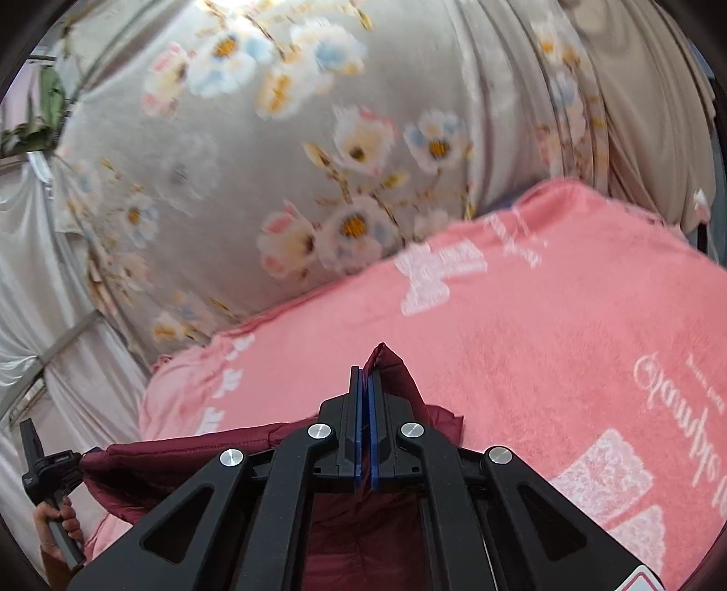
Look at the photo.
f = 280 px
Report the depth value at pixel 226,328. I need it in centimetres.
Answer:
85.5 cm
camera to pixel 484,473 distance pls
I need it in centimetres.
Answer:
6.4 cm
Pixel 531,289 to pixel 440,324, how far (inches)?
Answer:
6.9 in
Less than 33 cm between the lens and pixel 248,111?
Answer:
no
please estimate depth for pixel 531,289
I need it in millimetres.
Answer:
422 mm
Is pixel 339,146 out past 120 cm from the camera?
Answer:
no
